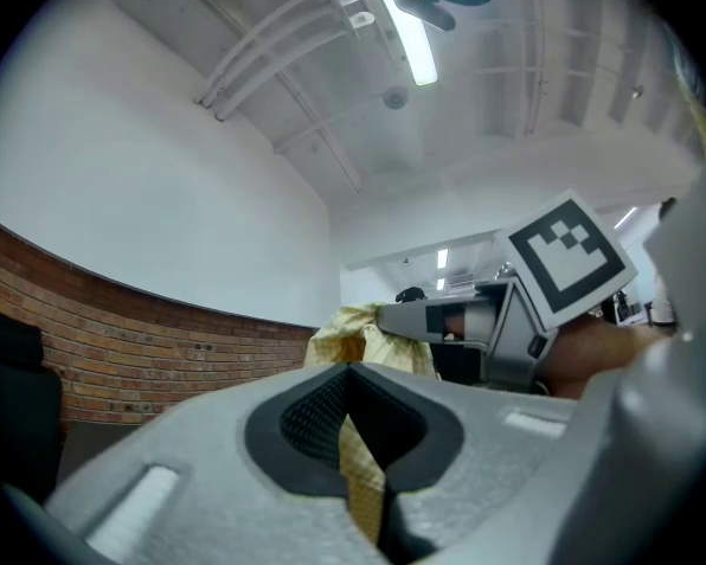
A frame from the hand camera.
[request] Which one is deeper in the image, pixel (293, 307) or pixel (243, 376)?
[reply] pixel (293, 307)
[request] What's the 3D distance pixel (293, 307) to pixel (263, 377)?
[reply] 2.1 feet
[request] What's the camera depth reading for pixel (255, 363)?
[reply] 3.9 feet
